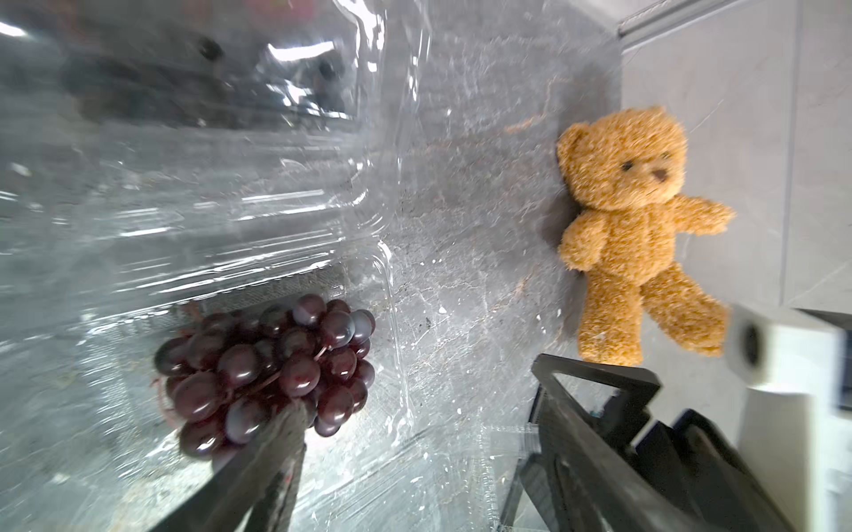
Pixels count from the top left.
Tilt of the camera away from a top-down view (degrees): 36
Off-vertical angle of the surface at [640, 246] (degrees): 54
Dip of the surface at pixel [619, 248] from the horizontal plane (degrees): 60
